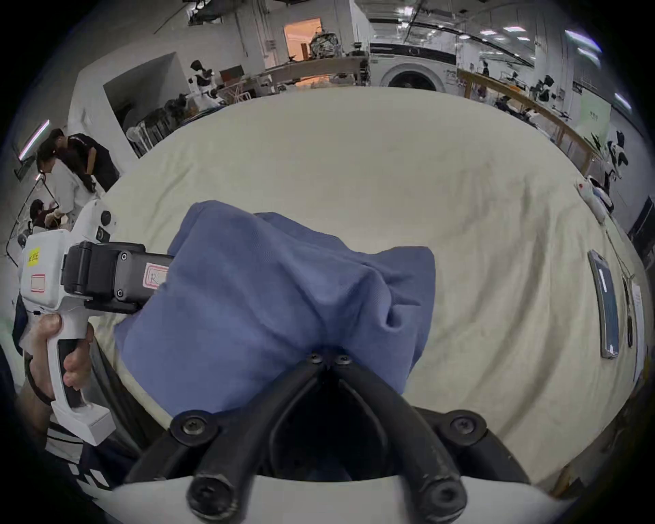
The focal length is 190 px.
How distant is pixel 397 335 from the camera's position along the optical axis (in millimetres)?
85

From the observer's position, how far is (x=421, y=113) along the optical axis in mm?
334

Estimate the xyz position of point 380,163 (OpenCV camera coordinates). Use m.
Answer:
(0.065, -0.119, 0.210)

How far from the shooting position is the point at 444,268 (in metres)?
0.13

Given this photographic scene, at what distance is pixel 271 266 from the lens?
104 millimetres

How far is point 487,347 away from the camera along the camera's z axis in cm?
10.3

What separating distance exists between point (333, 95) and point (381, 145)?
483 millimetres

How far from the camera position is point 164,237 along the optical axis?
19.7 cm

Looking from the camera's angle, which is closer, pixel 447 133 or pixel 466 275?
pixel 466 275

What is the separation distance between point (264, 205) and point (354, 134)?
19.9cm

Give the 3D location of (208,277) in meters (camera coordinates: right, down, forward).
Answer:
(-0.071, 0.009, 0.103)

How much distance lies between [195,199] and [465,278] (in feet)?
1.08

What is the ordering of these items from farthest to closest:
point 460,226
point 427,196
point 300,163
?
point 300,163 → point 427,196 → point 460,226

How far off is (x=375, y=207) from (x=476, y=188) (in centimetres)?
13.5

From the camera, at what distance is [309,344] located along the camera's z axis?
3.85 inches

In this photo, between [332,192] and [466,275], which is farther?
[332,192]

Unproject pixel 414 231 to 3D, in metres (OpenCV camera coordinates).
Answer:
(0.073, -0.025, 0.151)

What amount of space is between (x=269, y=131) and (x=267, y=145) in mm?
87

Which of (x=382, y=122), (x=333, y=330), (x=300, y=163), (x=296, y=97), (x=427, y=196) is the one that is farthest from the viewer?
(x=296, y=97)

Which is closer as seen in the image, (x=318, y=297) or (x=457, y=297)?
(x=318, y=297)

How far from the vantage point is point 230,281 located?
0.338ft

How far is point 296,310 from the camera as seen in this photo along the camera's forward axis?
101mm

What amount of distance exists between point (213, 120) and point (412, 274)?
0.94 metres
